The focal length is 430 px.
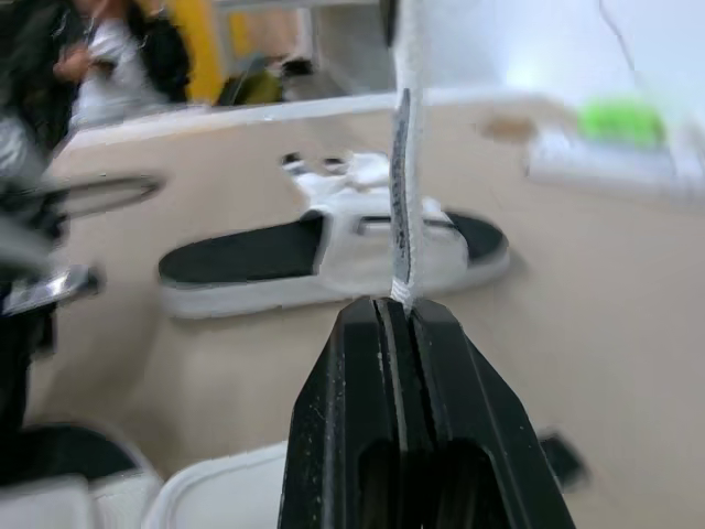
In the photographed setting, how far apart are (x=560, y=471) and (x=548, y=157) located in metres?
0.38

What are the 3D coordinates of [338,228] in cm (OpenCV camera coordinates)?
(-0.9, -2.3, 26.1)

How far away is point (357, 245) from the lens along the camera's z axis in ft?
0.90

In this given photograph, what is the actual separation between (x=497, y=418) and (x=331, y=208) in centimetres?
21.0

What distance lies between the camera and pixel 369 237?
27.2 centimetres

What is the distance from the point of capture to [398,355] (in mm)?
69

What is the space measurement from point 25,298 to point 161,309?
4.16 inches

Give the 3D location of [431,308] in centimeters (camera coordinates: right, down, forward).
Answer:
(1.4, 0.8, 8.0)

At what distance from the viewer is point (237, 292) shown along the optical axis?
281mm

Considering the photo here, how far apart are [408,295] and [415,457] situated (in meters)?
0.03

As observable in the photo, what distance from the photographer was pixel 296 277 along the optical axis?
283 millimetres

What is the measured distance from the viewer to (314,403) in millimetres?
63

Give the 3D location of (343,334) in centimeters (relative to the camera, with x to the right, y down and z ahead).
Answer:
(-0.2, 1.1, 7.2)

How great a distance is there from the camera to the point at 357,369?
0.213 feet

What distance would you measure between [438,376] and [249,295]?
235 millimetres

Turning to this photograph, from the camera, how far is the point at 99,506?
0.17 meters

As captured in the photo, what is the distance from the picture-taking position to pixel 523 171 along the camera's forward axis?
19.01 inches
